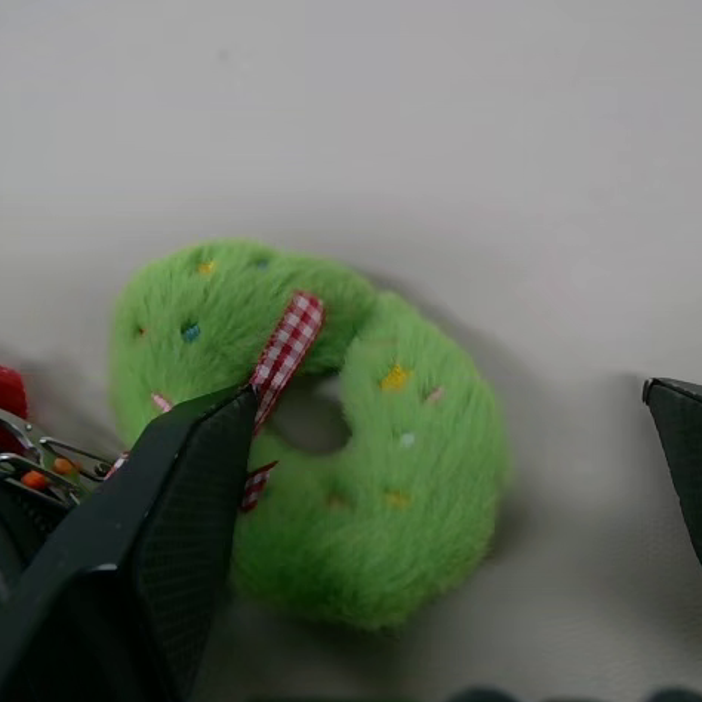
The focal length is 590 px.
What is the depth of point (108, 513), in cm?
6.2
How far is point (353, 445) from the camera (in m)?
0.097
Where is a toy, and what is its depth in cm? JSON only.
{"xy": [369, 470], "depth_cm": 9.2}
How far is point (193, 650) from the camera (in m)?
0.069
